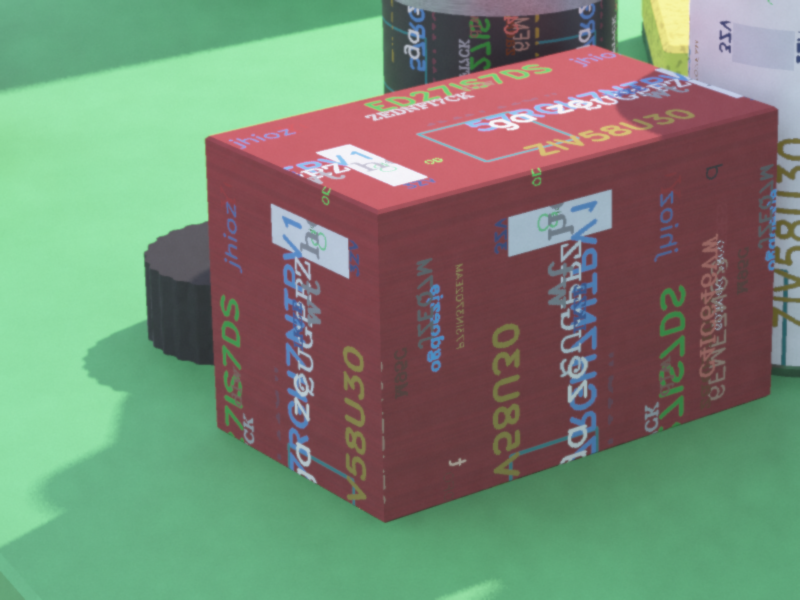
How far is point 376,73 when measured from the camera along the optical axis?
42.06 inches

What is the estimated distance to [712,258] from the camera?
2.503 feet

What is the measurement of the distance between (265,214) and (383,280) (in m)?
0.047

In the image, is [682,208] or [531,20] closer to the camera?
[682,208]

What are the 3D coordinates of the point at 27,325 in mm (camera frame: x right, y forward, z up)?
(-104, 847, -7)

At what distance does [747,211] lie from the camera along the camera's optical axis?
0.766 metres

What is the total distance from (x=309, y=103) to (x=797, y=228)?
29.1cm

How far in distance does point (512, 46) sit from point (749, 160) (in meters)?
0.087

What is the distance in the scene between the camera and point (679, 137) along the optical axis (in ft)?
2.441

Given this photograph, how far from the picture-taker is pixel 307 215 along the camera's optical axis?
0.718 m

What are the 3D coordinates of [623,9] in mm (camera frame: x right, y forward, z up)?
(84, 1140, 110)

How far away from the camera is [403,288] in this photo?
2.311ft

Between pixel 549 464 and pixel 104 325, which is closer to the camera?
pixel 549 464

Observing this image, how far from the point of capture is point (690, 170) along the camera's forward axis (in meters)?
0.749

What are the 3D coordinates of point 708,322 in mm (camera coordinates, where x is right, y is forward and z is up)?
(78, 769, -6)

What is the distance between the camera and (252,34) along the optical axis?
111.8 cm

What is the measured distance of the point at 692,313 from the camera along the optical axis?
76.4 centimetres

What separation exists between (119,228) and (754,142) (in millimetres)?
238

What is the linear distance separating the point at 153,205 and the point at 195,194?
0.016 metres

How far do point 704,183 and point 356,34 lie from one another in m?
0.379
